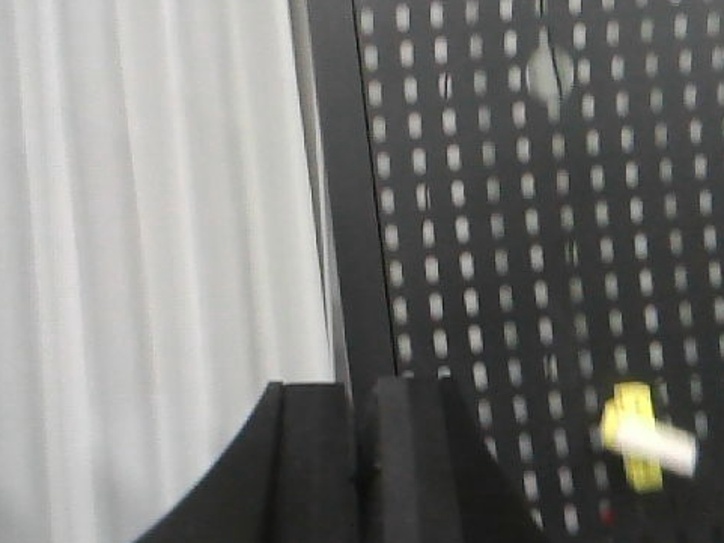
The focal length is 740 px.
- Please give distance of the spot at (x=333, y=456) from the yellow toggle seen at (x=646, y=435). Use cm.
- Looks like 25.3 cm.
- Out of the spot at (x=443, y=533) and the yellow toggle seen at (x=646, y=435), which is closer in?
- the spot at (x=443, y=533)
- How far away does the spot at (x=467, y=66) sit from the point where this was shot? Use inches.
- 12.9 in from the camera.
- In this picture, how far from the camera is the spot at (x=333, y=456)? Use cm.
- Roughly 9.3 cm from the viewpoint.
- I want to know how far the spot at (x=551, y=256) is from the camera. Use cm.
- Somewhere near 32.8 cm.
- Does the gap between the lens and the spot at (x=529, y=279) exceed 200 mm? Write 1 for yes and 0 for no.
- 1
